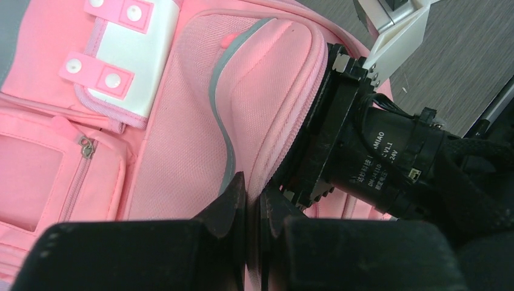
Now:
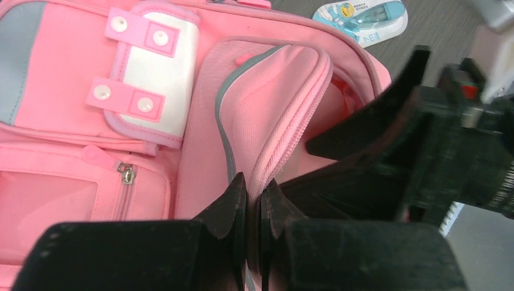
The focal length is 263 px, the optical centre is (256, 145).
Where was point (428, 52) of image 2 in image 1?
moved
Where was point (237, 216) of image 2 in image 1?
on the gripper
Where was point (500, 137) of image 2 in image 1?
moved
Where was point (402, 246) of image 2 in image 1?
on the gripper
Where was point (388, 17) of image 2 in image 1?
out of view
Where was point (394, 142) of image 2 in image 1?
moved
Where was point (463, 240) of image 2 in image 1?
out of view
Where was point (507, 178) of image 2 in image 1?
out of view
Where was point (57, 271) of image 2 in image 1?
on the gripper
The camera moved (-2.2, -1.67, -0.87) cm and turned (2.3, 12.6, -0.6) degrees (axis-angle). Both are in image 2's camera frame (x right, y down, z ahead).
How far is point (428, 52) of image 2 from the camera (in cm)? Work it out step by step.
Match in image 1: it moved, so can't triangulate
Estimated depth ≈ 17.4 cm
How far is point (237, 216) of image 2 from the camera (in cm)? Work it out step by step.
Match in image 1: it moves with the camera, so can't triangulate
Estimated depth ≈ 8.6 cm
